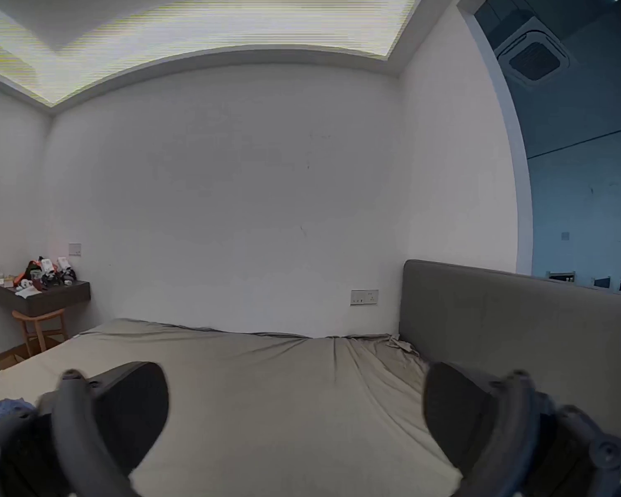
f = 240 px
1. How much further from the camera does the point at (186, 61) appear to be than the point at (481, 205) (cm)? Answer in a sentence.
The distance from the camera to the point at (186, 61) exceeds that to the point at (481, 205) by 34.4 cm.
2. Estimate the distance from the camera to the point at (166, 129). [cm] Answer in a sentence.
Relative to the camera, the point at (166, 129) sits at a depth of 127.3 cm.
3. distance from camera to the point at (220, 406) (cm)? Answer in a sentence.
In camera coordinates, the point at (220, 406) has a depth of 65.4 cm.
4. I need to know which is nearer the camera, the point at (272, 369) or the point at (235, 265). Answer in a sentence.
The nearer to the camera, of the point at (272, 369) and the point at (235, 265), is the point at (272, 369).
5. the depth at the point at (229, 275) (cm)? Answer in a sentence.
The z-distance from the camera to the point at (229, 275) is 135.2 cm.
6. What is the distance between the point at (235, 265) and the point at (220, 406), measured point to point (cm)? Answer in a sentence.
The vector from the point at (235, 265) to the point at (220, 406) has a length of 84.4 cm.
